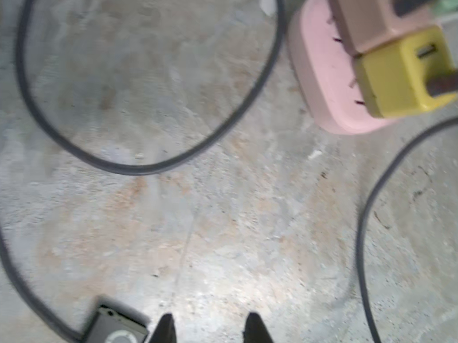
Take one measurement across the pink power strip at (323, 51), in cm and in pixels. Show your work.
Physical size: about 9.0 cm
Edge pixels: (303, 4), (358, 134)
Size in pixels = sqrt((358 - 303)^2 + (134 - 4)^2) = 141 px
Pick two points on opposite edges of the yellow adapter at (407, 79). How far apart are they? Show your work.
Physical size: about 3.9 cm
Edge pixels: (394, 41), (419, 113)
Size in pixels = sqrt((419 - 394)^2 + (113 - 41)^2) = 76 px
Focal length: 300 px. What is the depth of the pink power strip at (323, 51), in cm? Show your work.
Distance from the camera = focal length * physical size / size in pixels = 300 * 9.0 / 141 = 19.1 cm
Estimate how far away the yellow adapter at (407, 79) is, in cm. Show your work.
Distance from the camera = focal length * physical size / size in pixels = 300 * 3.9 / 76 = 15.4 cm
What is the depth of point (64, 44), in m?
0.209
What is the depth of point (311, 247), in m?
0.235
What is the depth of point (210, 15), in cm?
21.9
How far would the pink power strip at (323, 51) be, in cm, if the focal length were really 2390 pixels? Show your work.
Distance from the camera = focal length * physical size / size in pixels = 2390 * 9.0 / 141 = 152.6 cm
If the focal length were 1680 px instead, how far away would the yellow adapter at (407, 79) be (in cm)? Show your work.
Distance from the camera = focal length * physical size / size in pixels = 1680 * 3.9 / 76 = 86.2 cm
